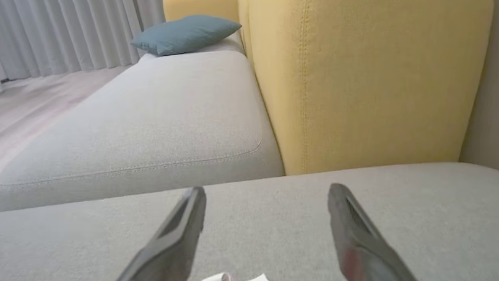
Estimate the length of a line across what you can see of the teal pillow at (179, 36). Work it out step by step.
True span ≈ 51.2 cm
Endpoints: (139, 48), (232, 21)
Apparent span = √((232 − 139)² + (48 − 21)²) = 97 px
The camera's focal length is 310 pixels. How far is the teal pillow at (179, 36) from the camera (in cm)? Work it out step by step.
Depth = focal length × true span ÷ apparent span = 310 × 51.2 ÷ 97 = 163.6 cm
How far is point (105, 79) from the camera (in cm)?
290.4
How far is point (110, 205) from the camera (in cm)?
37.8
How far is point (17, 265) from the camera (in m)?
0.28
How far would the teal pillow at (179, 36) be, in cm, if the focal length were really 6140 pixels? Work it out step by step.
Depth = focal length × true span ÷ apparent span = 6140 × 51.2 ÷ 97 = 3240.9 cm
